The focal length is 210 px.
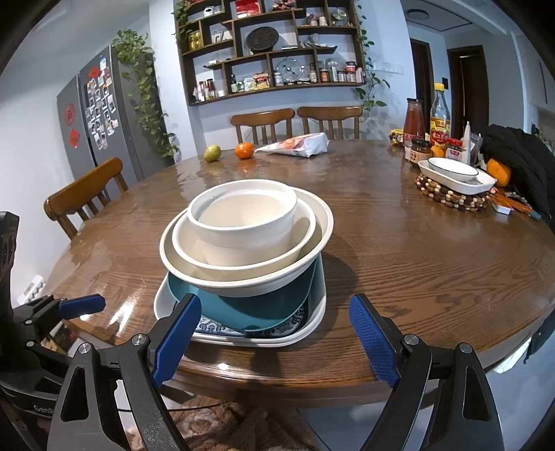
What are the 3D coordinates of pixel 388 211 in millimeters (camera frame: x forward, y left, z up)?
(281, -165, 37)

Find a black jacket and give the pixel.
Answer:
(520, 163)

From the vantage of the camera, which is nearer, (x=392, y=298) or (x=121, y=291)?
(x=392, y=298)

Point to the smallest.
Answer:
[243, 222]

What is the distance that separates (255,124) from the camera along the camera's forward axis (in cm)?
129.4

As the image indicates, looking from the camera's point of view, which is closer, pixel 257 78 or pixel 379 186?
pixel 379 186

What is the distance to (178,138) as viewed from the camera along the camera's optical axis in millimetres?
1422

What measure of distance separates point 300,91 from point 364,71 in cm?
48.5

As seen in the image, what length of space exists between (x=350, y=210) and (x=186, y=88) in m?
1.576

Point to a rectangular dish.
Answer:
(463, 187)

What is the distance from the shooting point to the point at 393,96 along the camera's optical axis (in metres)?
1.159

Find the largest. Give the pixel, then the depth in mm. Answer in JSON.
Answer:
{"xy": [243, 281], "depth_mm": 112}

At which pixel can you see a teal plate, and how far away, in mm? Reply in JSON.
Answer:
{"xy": [264, 305], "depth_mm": 166}

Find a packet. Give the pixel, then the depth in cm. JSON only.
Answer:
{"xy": [298, 144], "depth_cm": 53.4}

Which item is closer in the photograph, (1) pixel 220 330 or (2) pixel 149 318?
(1) pixel 220 330

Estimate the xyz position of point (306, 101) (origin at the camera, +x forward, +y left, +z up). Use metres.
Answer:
(1.313, -0.221, 0.976)

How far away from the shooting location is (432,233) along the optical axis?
226 mm

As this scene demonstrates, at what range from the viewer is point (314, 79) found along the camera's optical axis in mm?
1117

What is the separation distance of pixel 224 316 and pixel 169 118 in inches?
67.09

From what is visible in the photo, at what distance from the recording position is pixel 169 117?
131.4 centimetres

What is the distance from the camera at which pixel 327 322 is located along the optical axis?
15.9cm

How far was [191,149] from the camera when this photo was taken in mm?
1476

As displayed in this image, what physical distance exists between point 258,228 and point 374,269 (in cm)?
13.6
